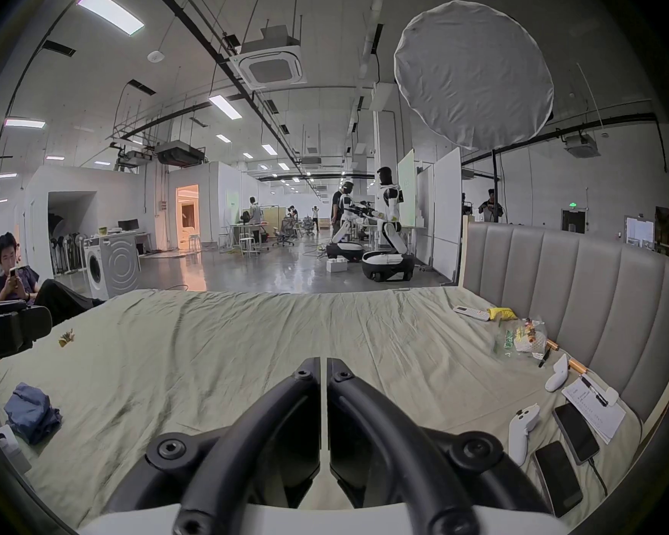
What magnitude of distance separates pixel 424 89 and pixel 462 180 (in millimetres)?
1757

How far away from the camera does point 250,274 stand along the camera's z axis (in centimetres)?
352.4

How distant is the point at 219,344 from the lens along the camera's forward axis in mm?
553

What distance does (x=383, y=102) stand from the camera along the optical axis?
3.756 m

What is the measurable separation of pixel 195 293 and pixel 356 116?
7.228 m

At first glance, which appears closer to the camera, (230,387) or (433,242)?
(230,387)

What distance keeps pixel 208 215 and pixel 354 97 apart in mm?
6096

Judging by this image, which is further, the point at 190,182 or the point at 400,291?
the point at 190,182

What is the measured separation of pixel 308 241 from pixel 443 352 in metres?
6.412

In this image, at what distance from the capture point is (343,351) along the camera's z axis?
0.560 metres

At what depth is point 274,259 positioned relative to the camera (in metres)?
4.680

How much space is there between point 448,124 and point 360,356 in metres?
1.222

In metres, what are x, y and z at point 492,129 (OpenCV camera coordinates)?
(0.833, -0.719, 0.782)

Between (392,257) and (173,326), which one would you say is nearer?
(173,326)

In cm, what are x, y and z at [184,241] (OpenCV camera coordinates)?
(-518.2, -89.6, 631.7)

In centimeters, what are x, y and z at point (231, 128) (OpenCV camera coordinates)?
(-350.3, -482.3, 593.7)

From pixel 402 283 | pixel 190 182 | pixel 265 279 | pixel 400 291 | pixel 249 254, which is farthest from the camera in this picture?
pixel 190 182

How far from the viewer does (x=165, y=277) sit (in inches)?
129.21

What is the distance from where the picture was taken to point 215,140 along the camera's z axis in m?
6.085

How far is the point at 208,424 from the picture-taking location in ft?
0.923

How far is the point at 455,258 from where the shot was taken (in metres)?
2.519

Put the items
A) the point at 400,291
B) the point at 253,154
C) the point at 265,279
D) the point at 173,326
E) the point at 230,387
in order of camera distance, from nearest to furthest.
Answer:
the point at 230,387, the point at 173,326, the point at 400,291, the point at 265,279, the point at 253,154

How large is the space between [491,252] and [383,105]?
4.729 metres
